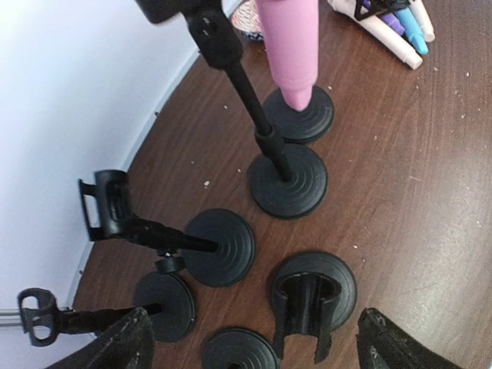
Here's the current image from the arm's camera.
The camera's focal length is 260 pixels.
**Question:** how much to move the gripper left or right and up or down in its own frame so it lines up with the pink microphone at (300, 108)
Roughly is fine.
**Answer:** 3 cm to the right; 7 cm up

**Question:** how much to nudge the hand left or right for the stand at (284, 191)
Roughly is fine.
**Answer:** 4 cm to the right

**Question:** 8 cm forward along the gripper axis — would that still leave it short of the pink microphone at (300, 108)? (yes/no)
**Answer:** yes

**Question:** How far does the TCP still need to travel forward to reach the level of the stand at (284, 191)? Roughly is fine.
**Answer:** 25 cm

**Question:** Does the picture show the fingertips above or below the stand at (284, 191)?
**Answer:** below

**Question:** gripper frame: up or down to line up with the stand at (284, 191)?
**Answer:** down

